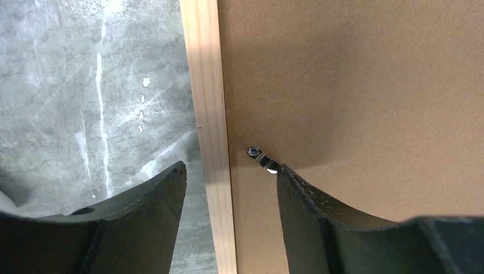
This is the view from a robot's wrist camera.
**Is the closest approach of the TCP's axis to the wood strip within 50 mm? Write 1 for yes and 0 for no.**
0

**Can you see if the small metal clip is left of the fingertips? Write 1 for yes and 0 for no.**
0

**Along the approach direction, how far must the gripper still advance to reach the wood strip, in millimetres? Leave out the unit.**
29

